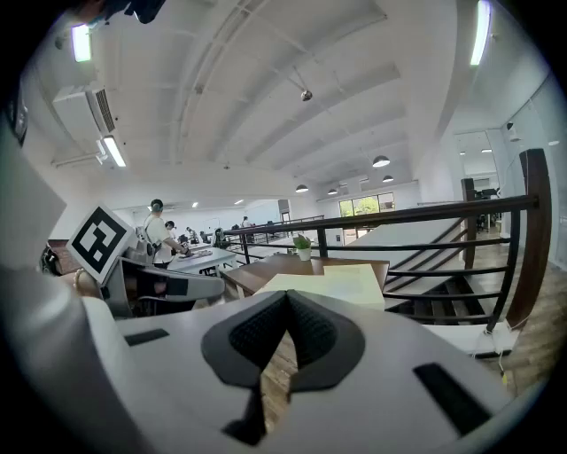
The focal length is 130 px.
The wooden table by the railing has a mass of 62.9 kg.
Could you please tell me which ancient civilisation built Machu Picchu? The Inca
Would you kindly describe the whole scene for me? A gripper with dark jaws points into a bright, open office with a white ceiling and hanging lamps. A wooden table with pale yellow sheets and a small potted plant stands beside a dark railing next to a staircase. People and desks can be seen further back on the left.
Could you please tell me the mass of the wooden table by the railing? 62.9 kg
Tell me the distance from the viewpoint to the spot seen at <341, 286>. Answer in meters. 0.54 m
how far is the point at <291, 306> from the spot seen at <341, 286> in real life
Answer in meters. 0.54 m
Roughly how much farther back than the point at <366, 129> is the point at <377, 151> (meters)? 0.88 m
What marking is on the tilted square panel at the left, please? A black-and-white fiducial marker pattern
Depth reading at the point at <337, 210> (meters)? 6.63 m
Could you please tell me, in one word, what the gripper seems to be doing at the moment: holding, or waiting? Waiting
